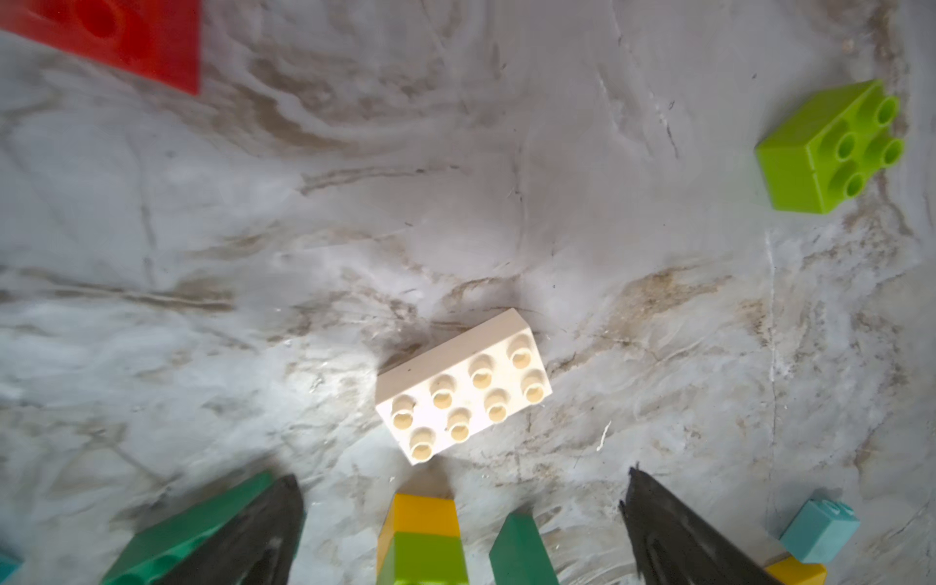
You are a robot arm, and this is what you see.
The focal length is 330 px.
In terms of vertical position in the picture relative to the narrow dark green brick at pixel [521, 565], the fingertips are further up.
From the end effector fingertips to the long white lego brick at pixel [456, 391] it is 35 mm.
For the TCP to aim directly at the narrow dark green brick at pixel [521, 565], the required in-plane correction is 29 mm to the right and 90 mm down.
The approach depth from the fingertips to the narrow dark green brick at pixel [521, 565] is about 26 mm.
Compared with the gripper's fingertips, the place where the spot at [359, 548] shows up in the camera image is lower.
